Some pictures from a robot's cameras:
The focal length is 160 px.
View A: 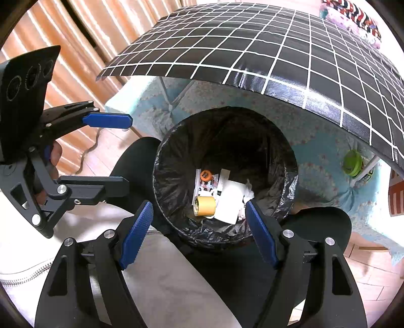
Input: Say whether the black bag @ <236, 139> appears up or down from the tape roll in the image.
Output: Up
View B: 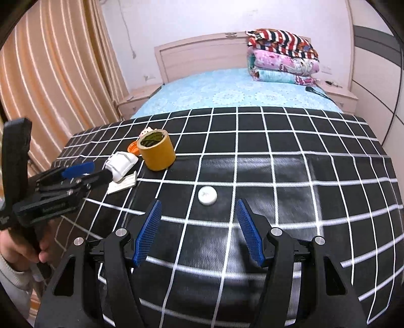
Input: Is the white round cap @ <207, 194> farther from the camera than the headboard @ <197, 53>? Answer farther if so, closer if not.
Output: Closer
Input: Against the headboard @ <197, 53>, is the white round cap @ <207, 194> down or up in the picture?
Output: Down
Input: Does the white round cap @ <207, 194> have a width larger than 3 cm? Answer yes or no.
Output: No
